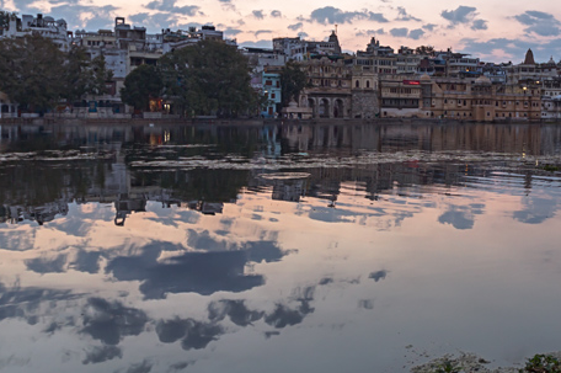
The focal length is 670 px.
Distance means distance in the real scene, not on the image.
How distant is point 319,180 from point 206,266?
46.9ft

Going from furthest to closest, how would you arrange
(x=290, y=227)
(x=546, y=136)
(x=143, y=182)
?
(x=546, y=136) → (x=143, y=182) → (x=290, y=227)

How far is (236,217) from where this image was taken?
18204mm

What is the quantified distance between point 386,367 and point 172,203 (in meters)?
13.6

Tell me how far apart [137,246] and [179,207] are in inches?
208

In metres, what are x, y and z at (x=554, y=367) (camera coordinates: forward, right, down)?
(7.46, 3.10, 2.06)

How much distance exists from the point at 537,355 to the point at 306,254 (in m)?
6.48

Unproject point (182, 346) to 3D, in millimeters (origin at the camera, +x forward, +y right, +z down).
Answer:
(8952, -1108, 1911)

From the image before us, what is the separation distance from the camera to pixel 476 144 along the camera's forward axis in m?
52.0

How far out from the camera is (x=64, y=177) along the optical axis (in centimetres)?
2729

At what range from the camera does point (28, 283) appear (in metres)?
12.1

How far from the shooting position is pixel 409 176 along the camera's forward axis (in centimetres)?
2788

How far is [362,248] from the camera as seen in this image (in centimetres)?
1424

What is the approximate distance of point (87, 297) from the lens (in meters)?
11.2

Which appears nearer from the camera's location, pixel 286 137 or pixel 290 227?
pixel 290 227

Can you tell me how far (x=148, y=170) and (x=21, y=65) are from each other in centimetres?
6169

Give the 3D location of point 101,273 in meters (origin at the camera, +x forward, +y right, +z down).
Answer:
(12.65, -2.92, 1.42)

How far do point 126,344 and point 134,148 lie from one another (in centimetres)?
3744

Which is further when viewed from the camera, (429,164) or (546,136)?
(546,136)

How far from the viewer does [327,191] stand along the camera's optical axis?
23.5m

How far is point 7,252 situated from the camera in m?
14.5

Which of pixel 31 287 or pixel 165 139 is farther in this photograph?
pixel 165 139

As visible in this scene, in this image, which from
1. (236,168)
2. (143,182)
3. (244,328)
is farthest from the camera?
(236,168)
